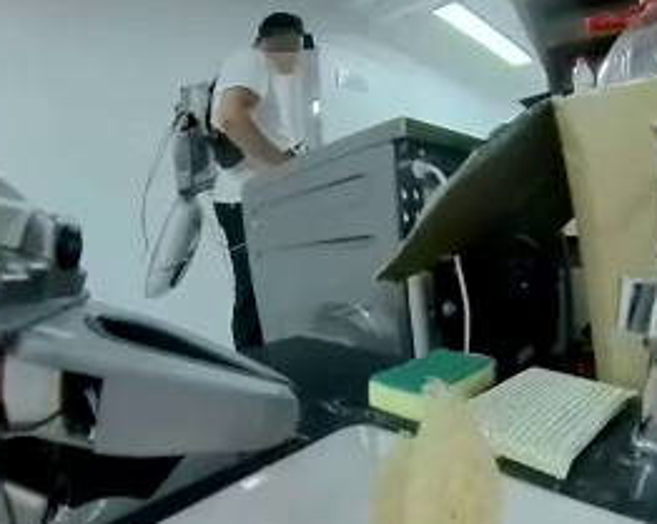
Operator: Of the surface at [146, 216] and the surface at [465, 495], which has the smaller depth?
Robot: the surface at [465, 495]
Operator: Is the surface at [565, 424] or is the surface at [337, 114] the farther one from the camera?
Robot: the surface at [337, 114]
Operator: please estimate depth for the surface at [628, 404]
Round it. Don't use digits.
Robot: eight inches
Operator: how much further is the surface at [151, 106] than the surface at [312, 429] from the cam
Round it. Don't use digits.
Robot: sixty-eight inches
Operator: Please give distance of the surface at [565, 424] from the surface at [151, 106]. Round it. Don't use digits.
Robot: ninety inches
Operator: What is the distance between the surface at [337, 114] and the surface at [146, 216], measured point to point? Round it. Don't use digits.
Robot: fifty-four inches
